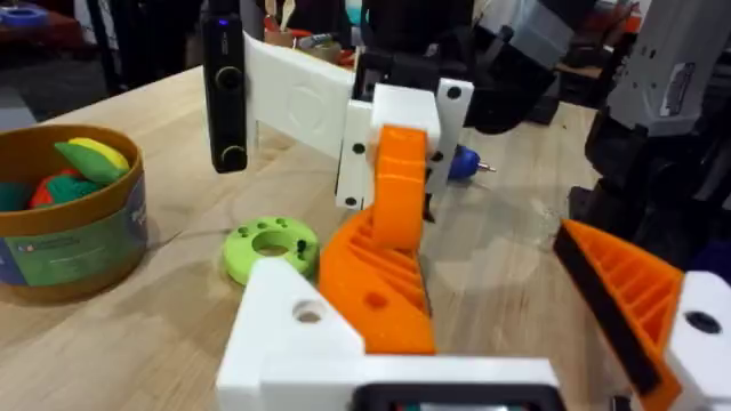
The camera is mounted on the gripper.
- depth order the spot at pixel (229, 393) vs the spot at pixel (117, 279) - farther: The spot at pixel (117, 279)
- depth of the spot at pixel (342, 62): 89.1 centimetres
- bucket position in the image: (80, 244)
